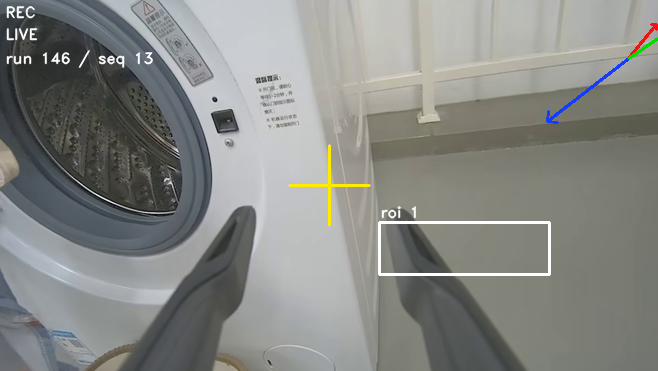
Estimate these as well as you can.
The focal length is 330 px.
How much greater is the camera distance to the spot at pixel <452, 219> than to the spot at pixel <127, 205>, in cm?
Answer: 30.7 cm
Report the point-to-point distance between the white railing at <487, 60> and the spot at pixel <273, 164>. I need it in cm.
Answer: 96.6 cm
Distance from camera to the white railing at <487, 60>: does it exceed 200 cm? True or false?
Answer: false
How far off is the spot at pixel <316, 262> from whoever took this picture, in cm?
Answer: 37.3 cm
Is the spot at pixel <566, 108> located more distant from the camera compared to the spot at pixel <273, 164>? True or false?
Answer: true
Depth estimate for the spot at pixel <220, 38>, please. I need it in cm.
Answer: 24.8 cm
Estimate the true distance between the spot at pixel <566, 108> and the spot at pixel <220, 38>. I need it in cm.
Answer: 113.2 cm
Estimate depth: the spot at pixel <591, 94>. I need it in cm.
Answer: 107.3 cm
